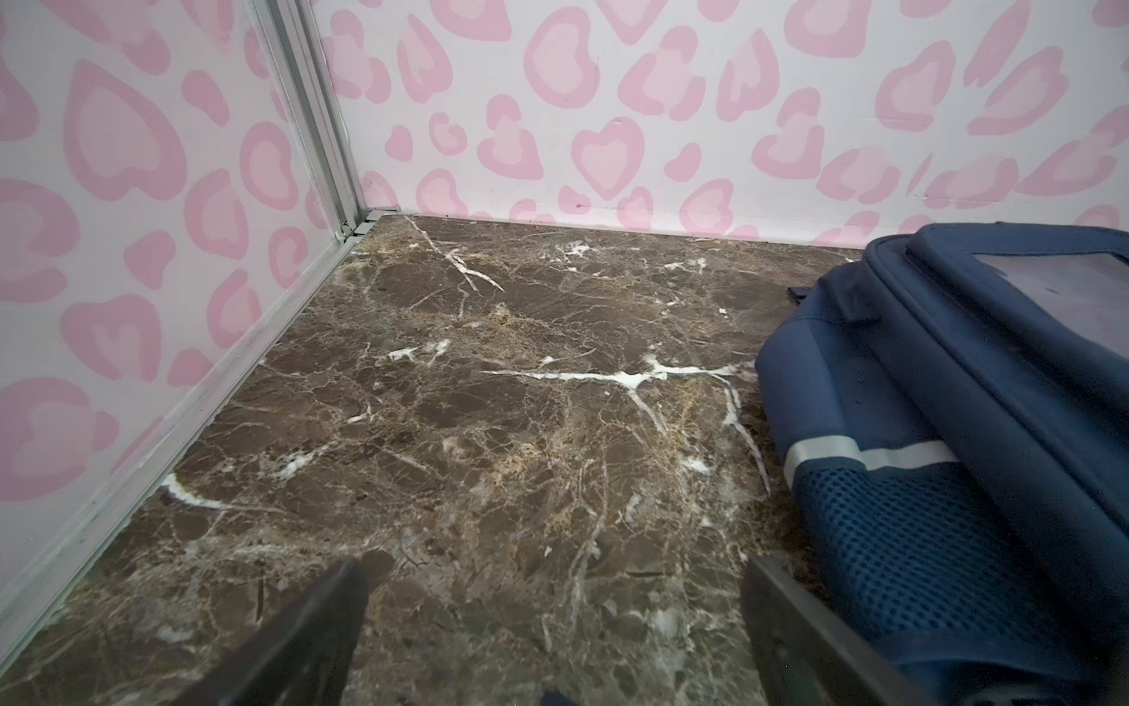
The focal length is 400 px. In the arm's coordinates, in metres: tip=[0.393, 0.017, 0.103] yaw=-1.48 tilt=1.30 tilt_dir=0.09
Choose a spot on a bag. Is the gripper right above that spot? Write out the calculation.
Bag: at (976, 398)
Where the gripper would land: (539, 677)
Gap right in the image ≈ 0.178 m
Gap up in the image ≈ 0.071 m
Image right, in the arm's axes = (cos(yaw), sin(yaw)) = (cos(-1.48), sin(-1.48)) = (0.091, -0.996)
Image up, in the arm's axes = (-sin(yaw), cos(yaw)) = (0.996, 0.091)
Move = gap right × image right + gap up × image up = 0.178 × (0.091, -0.996) + 0.071 × (0.996, 0.091) = (0.087, -0.171) m
Goal = tip + move = (0.393, 0.017) + (0.087, -0.171) = (0.480, -0.154) m
Distance to move = √(0.087² + (-0.171)²) = 0.192 m
Lined up (within 0.02 m)? 0.192 ≥ 0.02, so no
